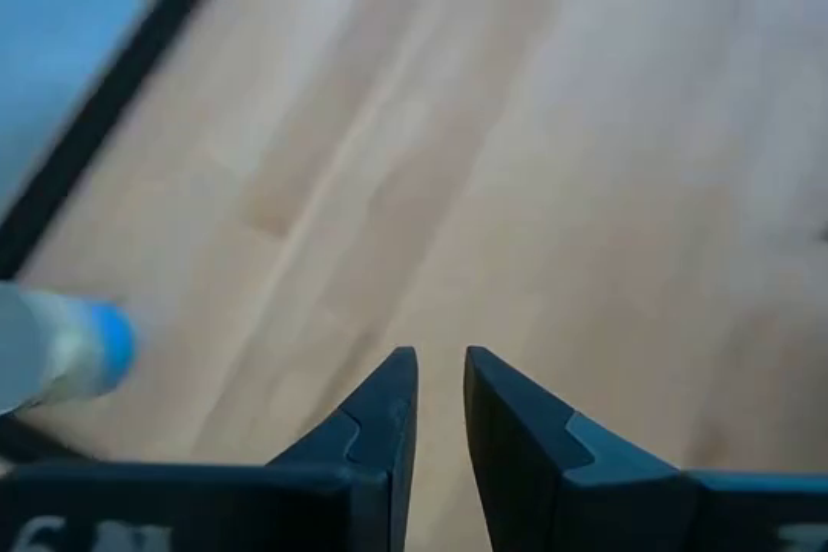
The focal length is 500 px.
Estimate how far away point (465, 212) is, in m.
0.372
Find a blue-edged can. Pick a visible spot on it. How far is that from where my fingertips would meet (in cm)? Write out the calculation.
Where the fingertips would meet: at (436, 368), depth ≈ 11.0 cm
Blue-edged can: at (16, 347), depth ≈ 24.5 cm
Forward = object depth - fingertip depth = 24.5 - 11.0 = 13.5 cm
Right of the fingertips ≈ -19.7 cm
Down from the fingertips ≈ 1.4 cm
Distance = sqrt(forward^2 + right^2 + down^2) = sqrt(13.5^2 + (-19.7)^2 + 1.4^2) = 23.9 cm
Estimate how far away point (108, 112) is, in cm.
35.1
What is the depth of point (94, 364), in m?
0.288
